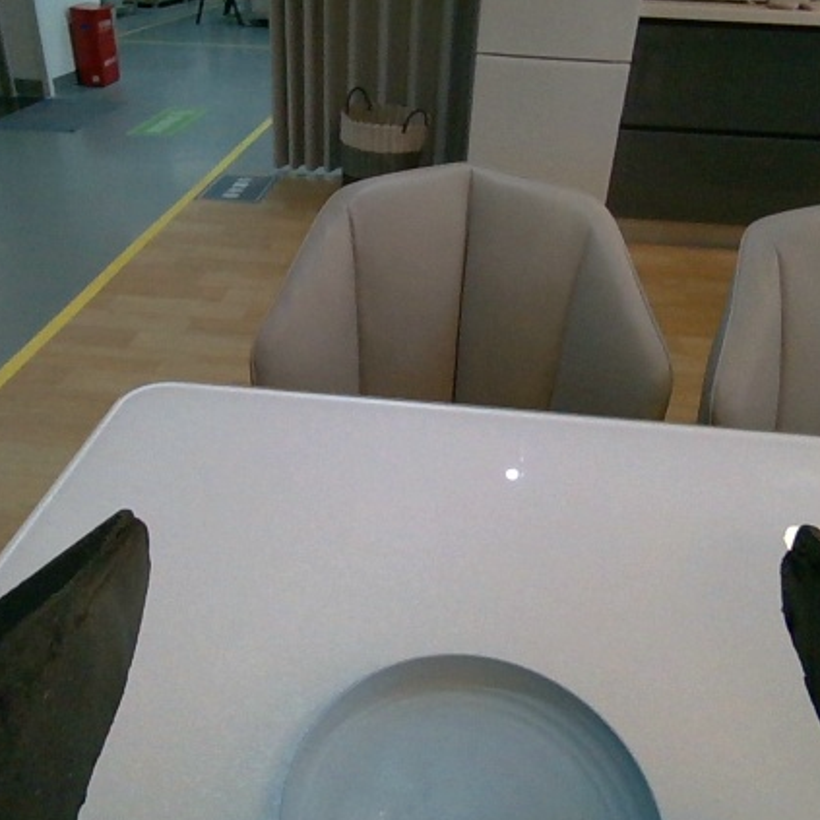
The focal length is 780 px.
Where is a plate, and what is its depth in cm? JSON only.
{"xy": [460, 755], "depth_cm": 44.9}
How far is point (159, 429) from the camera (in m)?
0.753
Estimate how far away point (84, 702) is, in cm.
8.3
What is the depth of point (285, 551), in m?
0.609
